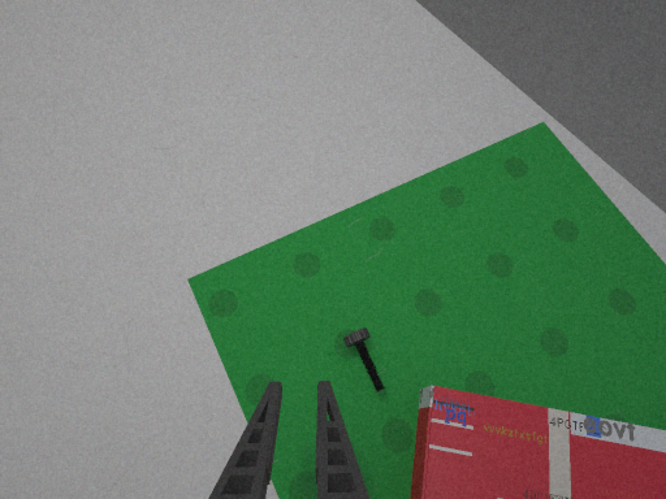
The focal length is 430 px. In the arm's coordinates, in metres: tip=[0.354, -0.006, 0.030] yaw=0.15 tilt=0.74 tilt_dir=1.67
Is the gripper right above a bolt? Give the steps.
Bolt: pixel (364, 355)
Spot straight below the gripper: (301, 396)
Offset right in the image ≈ 0.028 m
Offset up in the image ≈ 0.017 m
Image right, in the arm's axes = (cos(yaw), sin(yaw)) = (cos(0.15), sin(0.15)) = (0.989, 0.149)
Image up, in the arm's axes = (-sin(yaw), cos(yaw)) = (-0.149, 0.989)
Move = offset right × image right + offset up × image up = 0.028 × (0.989, 0.149) + 0.017 × (-0.149, 0.989) = (0.025, 0.021) m
New position = tip + move = (0.354, -0.006) + (0.025, 0.021) = (0.379, 0.015) m
Distance to move = √(0.025² + 0.021²) = 0.033 m
Lined up (within 0.02 m)? 0.033 ≥ 0.02, so no
